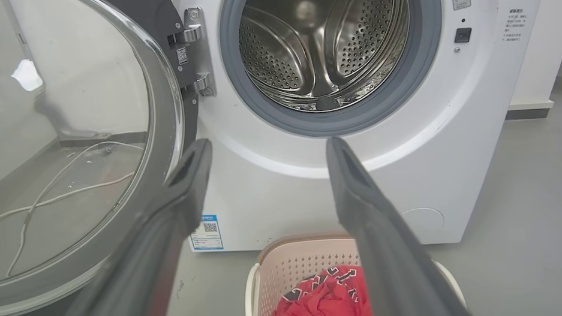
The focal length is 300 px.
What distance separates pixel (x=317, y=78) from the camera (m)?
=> Roughly 0.847m.
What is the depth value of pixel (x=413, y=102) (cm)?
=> It's 51.0cm away.
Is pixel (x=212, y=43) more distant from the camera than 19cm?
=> Yes.
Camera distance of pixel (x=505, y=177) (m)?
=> About 0.898m.
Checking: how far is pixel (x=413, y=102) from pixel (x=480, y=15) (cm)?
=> approx 16.3cm
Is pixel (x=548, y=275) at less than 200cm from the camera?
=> Yes.
